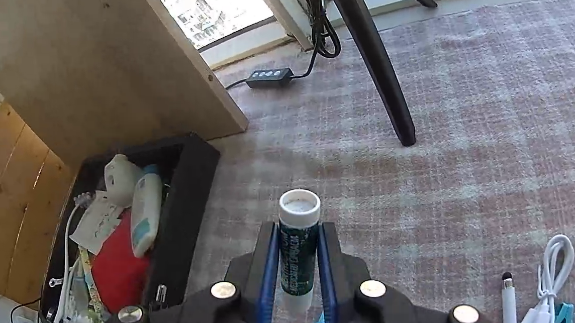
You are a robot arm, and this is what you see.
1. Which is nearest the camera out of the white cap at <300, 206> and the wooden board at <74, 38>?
the white cap
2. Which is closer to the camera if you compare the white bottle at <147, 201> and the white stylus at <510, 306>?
the white stylus
